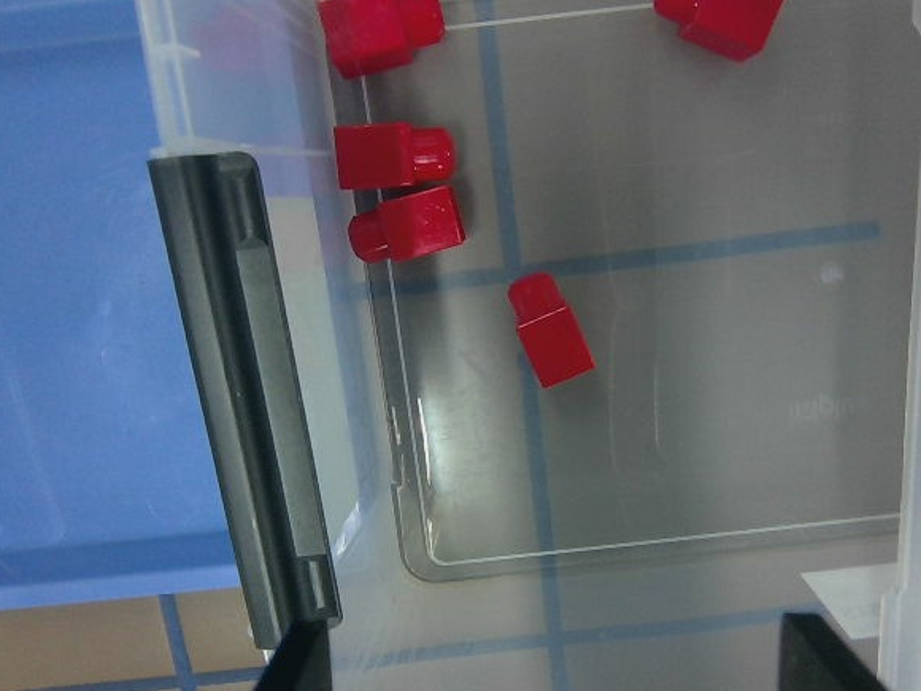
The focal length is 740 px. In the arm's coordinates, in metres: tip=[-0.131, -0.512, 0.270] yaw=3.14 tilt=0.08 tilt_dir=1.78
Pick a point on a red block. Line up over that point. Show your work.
Red block: pixel (550, 334)
Going straight down, the gripper lands at: (508, 375)
Offset right in the picture ≈ 0.021 m
Offset up in the picture ≈ 0.030 m
Picture right, in the arm's axes = (cos(yaw), sin(yaw)) = (cos(3.14), sin(3.14)) = (-1.000, 0.002)
Picture up, in the arm's axes = (-sin(yaw), cos(yaw)) = (-0.002, -1.000)
Move = offset right × picture right + offset up × picture up = 0.021 × (-1.000, 0.002) + 0.030 × (-0.002, -1.000) = (-0.021, -0.030) m
New position = tip + move = (-0.131, -0.512) + (-0.021, -0.030) = (-0.152, -0.542) m
Length of the move = √((-0.021)² + (-0.030)²) = 0.037 m
Lined up to begin with (within 0.02 m)? 0.037 ≥ 0.02, so no
